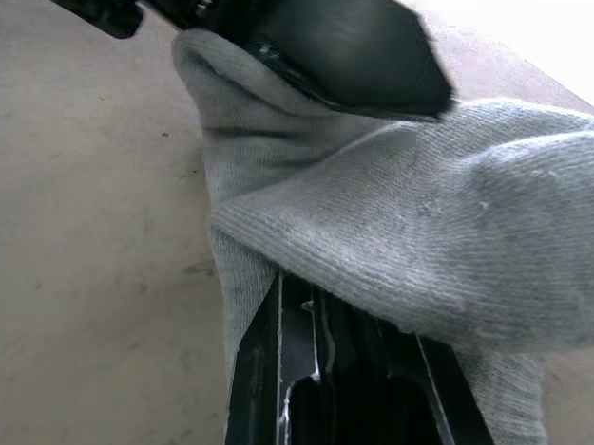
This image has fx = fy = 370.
| Distance (the socks at (x=390, y=232), the spot at (x=287, y=121)) (millimetres) | 47 |
| the socks at (x=390, y=232) depth estimate (millimetres) | 70 |
| camera range to the spot at (x=294, y=124) (millimetres) | 102 |
| Distance (the spot at (x=191, y=368), the spot at (x=294, y=124)) (millimetres) | 67 |
| the spot at (x=152, y=186) depth from viewpoint (millimetres) | 110 |
| the spot at (x=204, y=300) z distance from camera (millimetres) | 93 |
| distance camera to the spot at (x=191, y=368) (millimetres) | 85 |
| the spot at (x=287, y=121) distance from lens (millimetres) | 101 |
